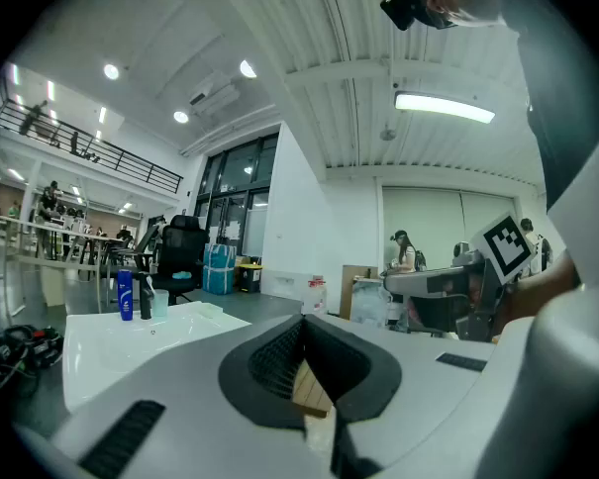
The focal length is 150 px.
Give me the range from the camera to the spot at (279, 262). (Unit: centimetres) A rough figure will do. 294 cm
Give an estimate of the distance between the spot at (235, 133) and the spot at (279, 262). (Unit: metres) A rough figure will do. 4.48 m
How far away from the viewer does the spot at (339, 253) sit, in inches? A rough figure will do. 101 in
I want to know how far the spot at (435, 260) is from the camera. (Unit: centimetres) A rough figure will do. 205 cm
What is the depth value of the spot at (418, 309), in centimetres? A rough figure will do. 17 cm
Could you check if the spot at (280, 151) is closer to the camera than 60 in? no
